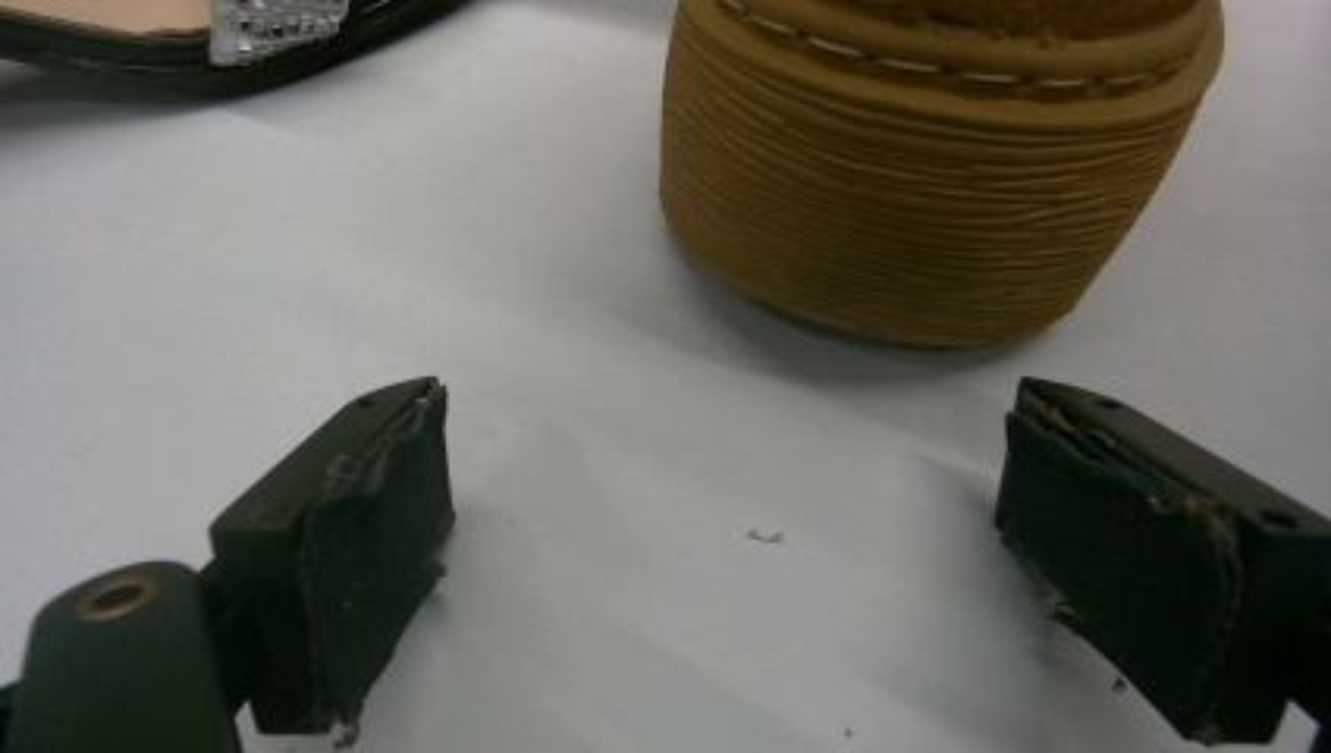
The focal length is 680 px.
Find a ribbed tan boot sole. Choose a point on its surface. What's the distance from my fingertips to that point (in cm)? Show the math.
Where the fingertips would meet: at (718, 415), depth ≈ 11.2 cm
Ribbed tan boot sole: at (911, 167), depth ≈ 8.9 cm
Ahead = object depth − fingertip depth = 8.9 − 11.2 = -2.3 cm
Right of the fingertips ≈ 2.4 cm
Down from the fingertips ≈ -3.4 cm
Straight-line distance = √(ahead² + right² + down²) = √((-2.3)² + 2.4² + (-3.4)²) = 4.8 cm
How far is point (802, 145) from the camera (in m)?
0.094
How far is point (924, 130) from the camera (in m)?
0.086
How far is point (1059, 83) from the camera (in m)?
0.084
